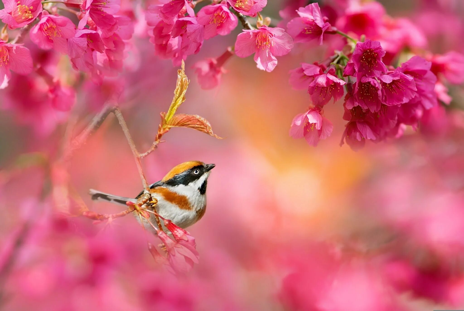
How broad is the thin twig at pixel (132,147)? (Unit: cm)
Around 0.3 cm.
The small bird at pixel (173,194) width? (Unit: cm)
Around 4.2 cm.
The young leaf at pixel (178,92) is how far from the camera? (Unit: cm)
Around 38.2 cm.
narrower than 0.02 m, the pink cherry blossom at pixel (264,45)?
No.
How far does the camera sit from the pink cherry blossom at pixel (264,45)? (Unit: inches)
Around 15.9 in.
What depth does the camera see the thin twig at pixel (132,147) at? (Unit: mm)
Around 369 mm.
